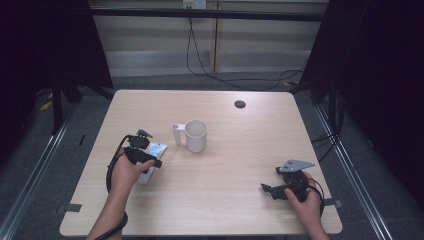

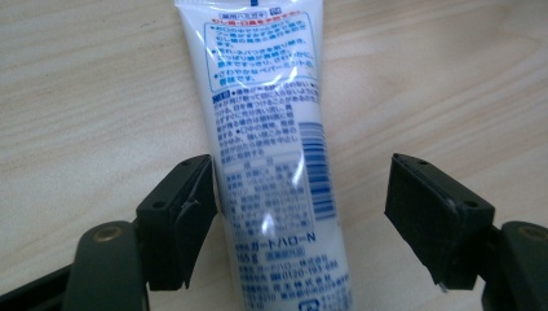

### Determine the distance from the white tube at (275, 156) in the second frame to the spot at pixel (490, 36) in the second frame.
Looks like 0.131m.

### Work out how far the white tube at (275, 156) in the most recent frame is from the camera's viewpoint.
I'd estimate 0.095m.

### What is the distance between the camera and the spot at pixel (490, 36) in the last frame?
0.139m, roughly.

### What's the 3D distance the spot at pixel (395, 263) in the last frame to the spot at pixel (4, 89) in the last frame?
About 0.180m, straight-line.

